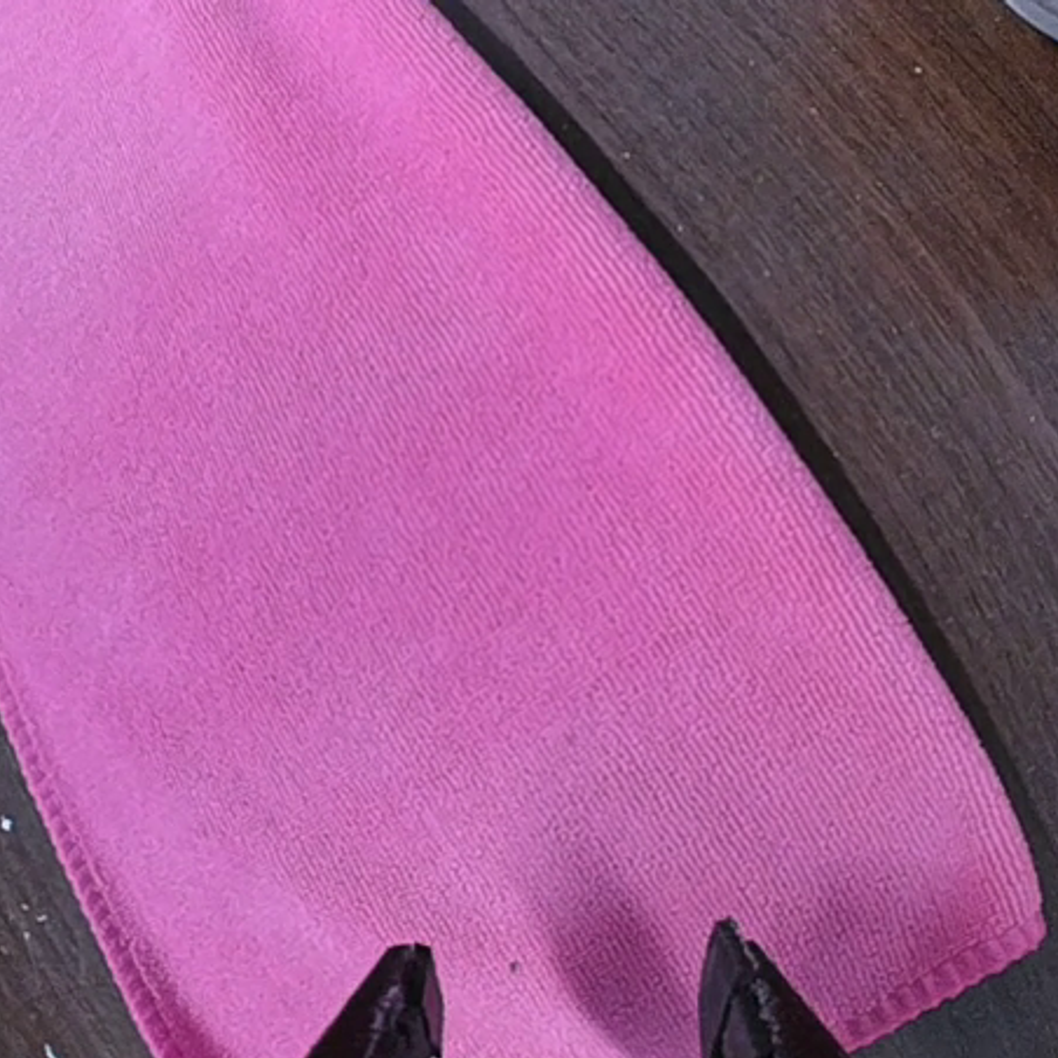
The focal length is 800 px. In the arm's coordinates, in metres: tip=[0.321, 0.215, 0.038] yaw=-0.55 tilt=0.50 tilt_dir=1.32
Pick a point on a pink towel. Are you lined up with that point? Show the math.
Pink towel: pixel (415, 598)
Going straight down, the gripper lands at: (595, 917)
Error right in the image: about -0.027 m
Error up in the image: about 0.050 m
Image right, in the arm's axes = (cos(yaw), sin(yaw)) = (cos(-0.55), sin(-0.55)) = (0.853, -0.523)
Image up, in the arm's axes = (-sin(yaw), cos(yaw)) = (0.523, 0.853)
Move = error right * image right + error up * image up = -0.027 * (0.853, -0.523) + 0.050 * (0.523, 0.853) = (0.003, 0.057) m
New position = tip + move = (0.321, 0.215) + (0.003, 0.057) = (0.324, 0.272) m
Length of the move = sqrt(0.003^2 + 0.057^2) = 0.057 m
Lined up (within 0.02 m)? 0.057 >= 0.02, so no
